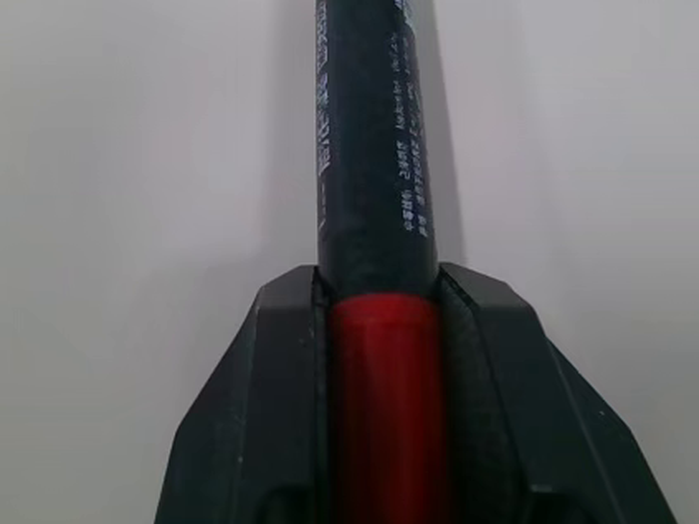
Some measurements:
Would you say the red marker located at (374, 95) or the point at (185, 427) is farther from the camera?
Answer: the red marker located at (374, 95)
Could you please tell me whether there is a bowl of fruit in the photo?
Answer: No, there isn't.
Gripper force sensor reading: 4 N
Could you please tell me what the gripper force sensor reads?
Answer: The gripper force sensor reads 4 N.
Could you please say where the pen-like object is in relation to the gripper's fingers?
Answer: The pen-like object is between the gripper's two dark fingers.
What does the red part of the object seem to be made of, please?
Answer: It seems to be made of plastic.
